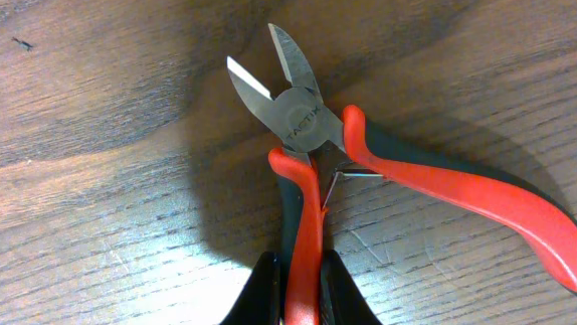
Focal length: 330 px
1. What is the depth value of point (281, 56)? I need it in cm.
approximately 8.0 cm
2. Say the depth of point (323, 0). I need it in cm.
approximately 7.6 cm
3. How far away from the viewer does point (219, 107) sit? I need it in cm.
approximately 8.4 cm
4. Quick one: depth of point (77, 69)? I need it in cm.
approximately 8.2 cm
